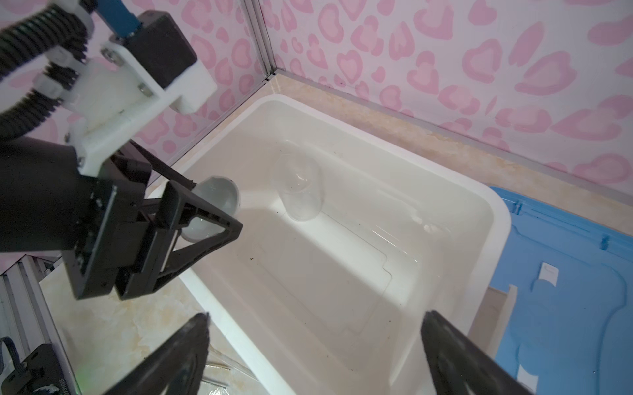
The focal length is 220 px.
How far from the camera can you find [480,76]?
384 mm

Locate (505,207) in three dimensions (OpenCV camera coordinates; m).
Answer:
(0.168, 0.008, 0.195)

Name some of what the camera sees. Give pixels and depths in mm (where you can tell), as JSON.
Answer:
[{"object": "clear beaker", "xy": [299, 186]}, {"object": "flat blue lid", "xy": [564, 273], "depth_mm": 306}]

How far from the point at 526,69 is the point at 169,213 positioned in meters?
0.503

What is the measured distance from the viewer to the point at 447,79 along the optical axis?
0.420 m

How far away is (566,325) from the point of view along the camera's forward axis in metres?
0.279

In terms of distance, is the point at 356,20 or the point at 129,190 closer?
the point at 129,190

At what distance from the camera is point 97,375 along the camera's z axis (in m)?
0.337

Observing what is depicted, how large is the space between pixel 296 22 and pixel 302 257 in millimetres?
532

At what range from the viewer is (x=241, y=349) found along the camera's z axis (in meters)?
0.172

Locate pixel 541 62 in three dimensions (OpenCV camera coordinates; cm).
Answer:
(33.4, -18.8, 32.6)

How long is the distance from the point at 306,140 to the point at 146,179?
0.224 m

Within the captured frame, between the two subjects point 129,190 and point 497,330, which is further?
point 497,330

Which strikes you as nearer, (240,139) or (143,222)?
(143,222)

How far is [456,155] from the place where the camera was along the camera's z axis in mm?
431

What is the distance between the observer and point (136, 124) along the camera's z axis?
126 millimetres

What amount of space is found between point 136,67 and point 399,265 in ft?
1.182

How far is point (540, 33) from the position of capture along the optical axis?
1.011ft
